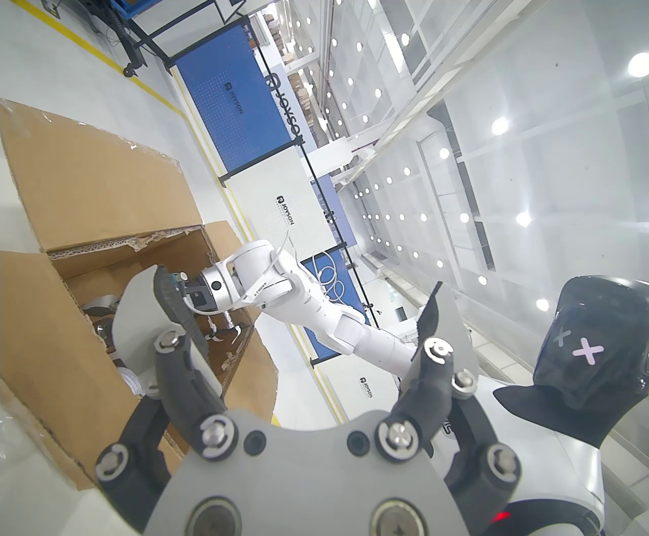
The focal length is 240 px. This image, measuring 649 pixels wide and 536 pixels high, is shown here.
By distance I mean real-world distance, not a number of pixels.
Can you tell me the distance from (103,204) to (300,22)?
320.10 inches

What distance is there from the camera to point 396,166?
6609 millimetres

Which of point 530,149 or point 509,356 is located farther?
point 509,356

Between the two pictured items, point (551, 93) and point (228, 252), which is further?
point (551, 93)

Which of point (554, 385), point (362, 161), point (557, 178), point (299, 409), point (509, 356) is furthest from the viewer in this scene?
point (362, 161)

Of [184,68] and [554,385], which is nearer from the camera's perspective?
[554,385]

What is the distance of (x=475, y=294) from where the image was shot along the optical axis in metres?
5.929

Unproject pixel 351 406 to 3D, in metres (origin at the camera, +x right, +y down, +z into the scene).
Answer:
(0.659, 2.128, 3.820)

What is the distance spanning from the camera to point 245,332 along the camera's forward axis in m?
0.484

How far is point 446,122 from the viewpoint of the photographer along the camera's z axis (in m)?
4.859

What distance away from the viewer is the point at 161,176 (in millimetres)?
360

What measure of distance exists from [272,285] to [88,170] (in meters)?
0.253

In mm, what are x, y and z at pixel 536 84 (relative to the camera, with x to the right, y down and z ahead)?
(3293, -2734, 3164)

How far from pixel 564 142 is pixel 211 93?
4.896 metres

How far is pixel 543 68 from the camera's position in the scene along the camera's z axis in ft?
9.837

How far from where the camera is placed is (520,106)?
3.478m

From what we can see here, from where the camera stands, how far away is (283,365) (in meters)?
2.733

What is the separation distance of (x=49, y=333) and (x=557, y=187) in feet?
17.711

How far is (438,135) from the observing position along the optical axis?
199.69 inches

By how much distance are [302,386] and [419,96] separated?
545.2 cm

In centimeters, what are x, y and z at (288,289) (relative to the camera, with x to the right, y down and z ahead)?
(-3.6, 2.8, 40.2)

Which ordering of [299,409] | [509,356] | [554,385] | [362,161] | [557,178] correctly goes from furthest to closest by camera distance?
[362,161] > [509,356] > [557,178] > [299,409] > [554,385]

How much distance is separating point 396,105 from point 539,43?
265.4 cm
